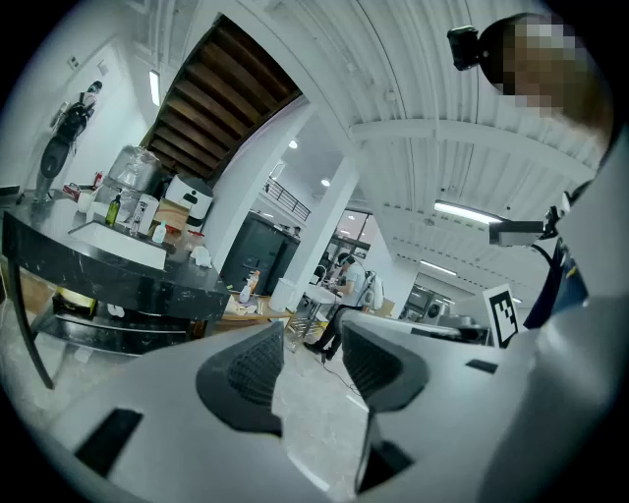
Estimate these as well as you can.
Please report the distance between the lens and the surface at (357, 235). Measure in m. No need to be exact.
Close to 6.75 metres.

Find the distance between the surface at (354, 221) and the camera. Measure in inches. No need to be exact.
Roughly 276 inches from the viewpoint.

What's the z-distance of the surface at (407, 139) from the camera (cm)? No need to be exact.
Its depth is about 134 centimetres.

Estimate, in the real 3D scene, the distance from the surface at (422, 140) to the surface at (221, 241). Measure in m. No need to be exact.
My estimate is 2.35 metres.

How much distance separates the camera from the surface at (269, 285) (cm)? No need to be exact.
The camera is 193 centimetres from the surface at (269, 285).

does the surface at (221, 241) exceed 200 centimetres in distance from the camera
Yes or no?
No.

